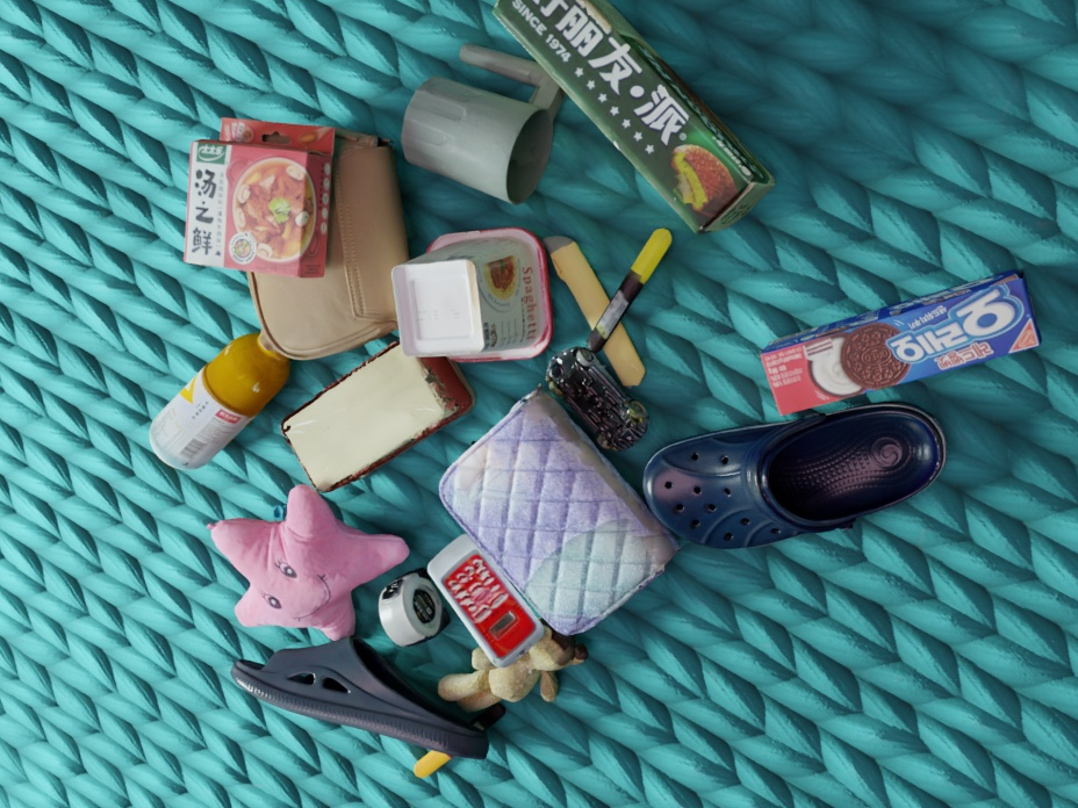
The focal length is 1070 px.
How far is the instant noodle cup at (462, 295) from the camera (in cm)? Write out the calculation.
Endpoints: (393, 294), (550, 294)
Actual size: about 13.4 cm
Size in the image = 550 - 393 = 157 px
Distance = focal length * actual size / size in the image = 1070 * 13.4 / 157 = 91.3 cm
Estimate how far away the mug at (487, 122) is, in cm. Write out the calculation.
Endpoints: (410, 98), (550, 154)
Actual size: about 12.7 cm
Size in the image = sqrt((550 - 410)^2 + (154 - 98)^2) = 151 px
Distance = focal length * actual size / size in the image = 1070 * 12.7 / 151 = 90.0 cm
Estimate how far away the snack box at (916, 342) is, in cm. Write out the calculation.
Endpoints: (766, 377), (1031, 305)
Actual size: about 21.6 cm
Size in the image = sqrt((1031 - 766)^2 + (377 - 305)^2) = 275 px
Distance = focal length * actual size / size in the image = 1070 * 21.6 / 275 = 84.0 cm
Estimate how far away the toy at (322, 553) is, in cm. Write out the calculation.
Endpoints: (216, 547), (408, 547)
Actual size: about 18.5 cm
Size in the image = 408 - 216 = 192 px
Distance = focal length * actual size / size in the image = 1070 * 18.5 / 192 = 103.1 cm
